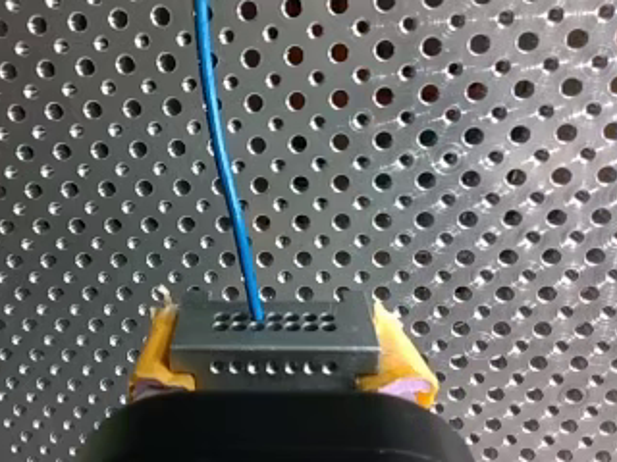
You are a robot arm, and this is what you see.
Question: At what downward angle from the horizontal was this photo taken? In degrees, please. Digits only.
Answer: 70

